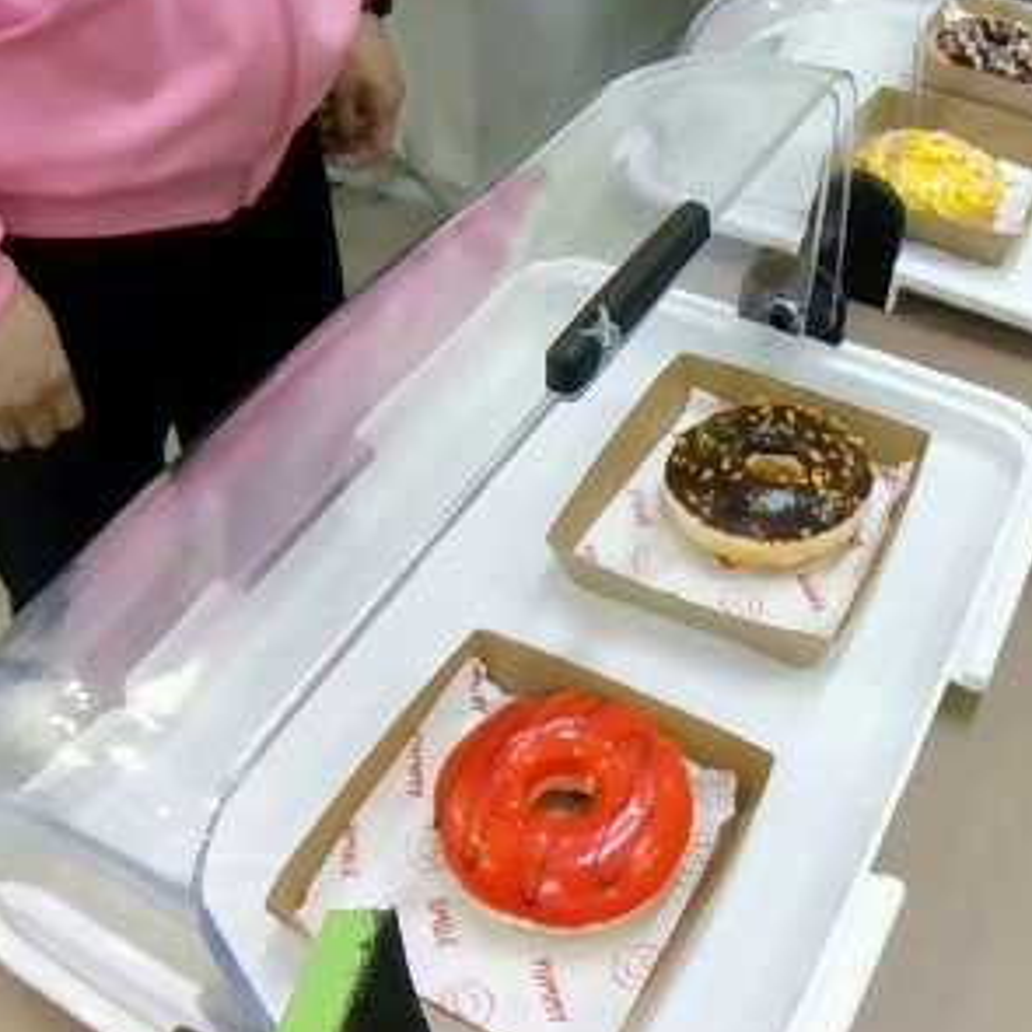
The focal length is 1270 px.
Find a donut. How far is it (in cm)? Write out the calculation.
Location: (561, 799)
Edge pixels: (435, 811), (690, 811)
Size in the image = 690 − 435 = 255 px
True size ≈ 9.1 cm
Depth = focal length × true size ÷ size in the image = 1270 × 9.1 ÷ 255 = 45.3 cm
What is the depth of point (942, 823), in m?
0.483
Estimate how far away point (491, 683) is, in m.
0.498
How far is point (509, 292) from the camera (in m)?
0.396
